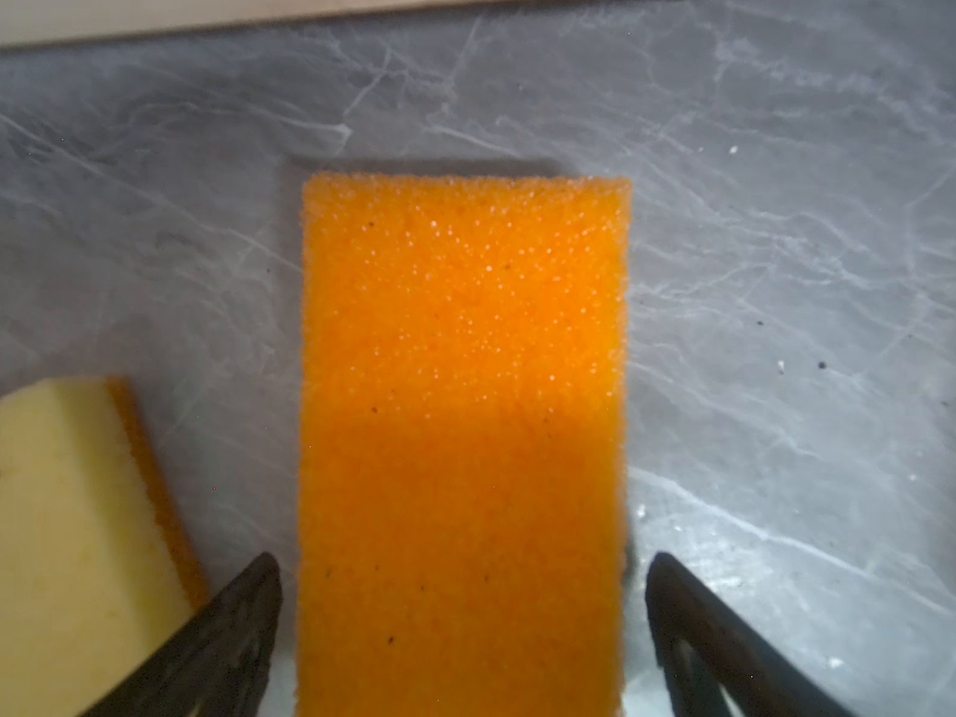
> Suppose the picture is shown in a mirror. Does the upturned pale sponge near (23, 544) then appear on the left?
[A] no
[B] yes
[A] no
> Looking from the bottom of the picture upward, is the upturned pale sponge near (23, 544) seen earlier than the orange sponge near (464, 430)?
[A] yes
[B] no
[A] yes
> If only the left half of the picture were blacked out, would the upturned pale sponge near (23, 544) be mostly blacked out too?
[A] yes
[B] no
[A] yes
